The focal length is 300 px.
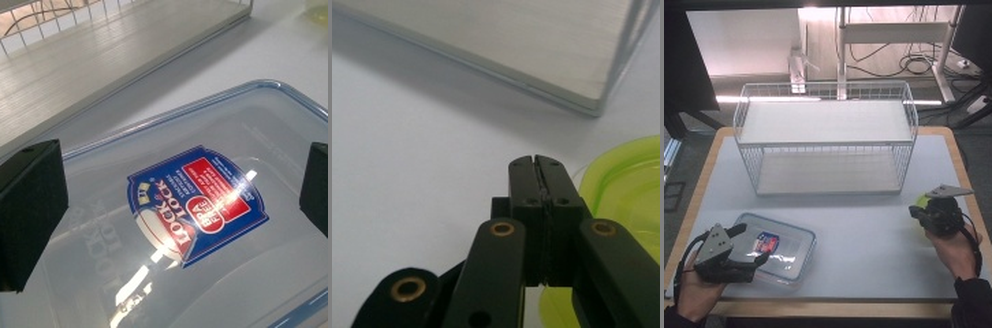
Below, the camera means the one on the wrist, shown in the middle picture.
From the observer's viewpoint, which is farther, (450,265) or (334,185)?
(334,185)

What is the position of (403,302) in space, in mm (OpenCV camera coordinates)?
(-16, 24, 53)

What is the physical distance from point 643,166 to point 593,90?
5.7cm

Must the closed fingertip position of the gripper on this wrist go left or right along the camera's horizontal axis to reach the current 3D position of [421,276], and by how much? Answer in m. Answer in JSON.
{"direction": "left", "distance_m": 0.028}

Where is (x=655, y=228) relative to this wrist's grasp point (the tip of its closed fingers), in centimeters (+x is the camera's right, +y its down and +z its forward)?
(7.3, 2.9, 4.5)

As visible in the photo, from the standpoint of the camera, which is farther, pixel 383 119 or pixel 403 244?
pixel 383 119

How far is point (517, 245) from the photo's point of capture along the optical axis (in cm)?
6.6

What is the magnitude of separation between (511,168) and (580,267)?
0.149ft

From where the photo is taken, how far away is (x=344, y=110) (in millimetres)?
223

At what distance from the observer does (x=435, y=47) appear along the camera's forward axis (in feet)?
0.781

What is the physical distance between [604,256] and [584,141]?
0.454 ft

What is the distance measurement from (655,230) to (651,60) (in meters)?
0.135

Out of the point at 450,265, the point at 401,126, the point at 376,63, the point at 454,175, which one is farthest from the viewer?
the point at 376,63

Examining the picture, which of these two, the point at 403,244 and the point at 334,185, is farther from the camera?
the point at 334,185

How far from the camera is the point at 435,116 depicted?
0.694 feet

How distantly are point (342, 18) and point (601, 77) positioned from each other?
244 mm

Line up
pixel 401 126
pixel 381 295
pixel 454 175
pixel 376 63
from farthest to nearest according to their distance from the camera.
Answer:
pixel 376 63, pixel 401 126, pixel 454 175, pixel 381 295

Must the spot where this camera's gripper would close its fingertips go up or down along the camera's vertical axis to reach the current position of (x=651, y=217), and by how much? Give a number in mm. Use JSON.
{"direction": "down", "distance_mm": 23}

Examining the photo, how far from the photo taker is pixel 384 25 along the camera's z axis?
0.255 m

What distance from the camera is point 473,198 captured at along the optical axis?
177 millimetres

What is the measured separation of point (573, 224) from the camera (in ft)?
0.255

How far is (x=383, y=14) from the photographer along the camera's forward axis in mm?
254

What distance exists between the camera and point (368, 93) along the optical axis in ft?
0.754

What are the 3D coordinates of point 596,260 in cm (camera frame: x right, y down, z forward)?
(2.1, 2.0, 6.0)

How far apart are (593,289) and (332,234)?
161mm

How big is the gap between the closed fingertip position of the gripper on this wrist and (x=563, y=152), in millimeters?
82

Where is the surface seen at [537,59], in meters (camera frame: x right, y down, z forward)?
(0.030, -0.075, 0.210)
